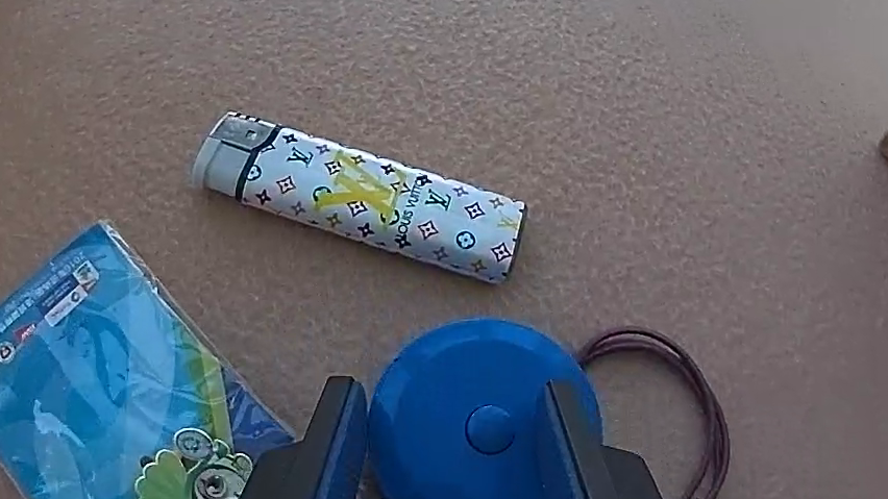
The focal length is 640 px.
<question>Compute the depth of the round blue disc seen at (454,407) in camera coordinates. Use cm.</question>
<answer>approximately 12.5 cm</answer>
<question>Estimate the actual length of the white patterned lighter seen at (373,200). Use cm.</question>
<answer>approximately 8.1 cm</answer>
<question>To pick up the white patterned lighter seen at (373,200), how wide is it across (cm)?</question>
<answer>approximately 2.2 cm</answer>
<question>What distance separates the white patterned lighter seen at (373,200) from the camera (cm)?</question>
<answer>approximately 15.0 cm</answer>
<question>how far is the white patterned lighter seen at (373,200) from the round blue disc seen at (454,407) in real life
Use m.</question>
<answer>approximately 0.053 m</answer>
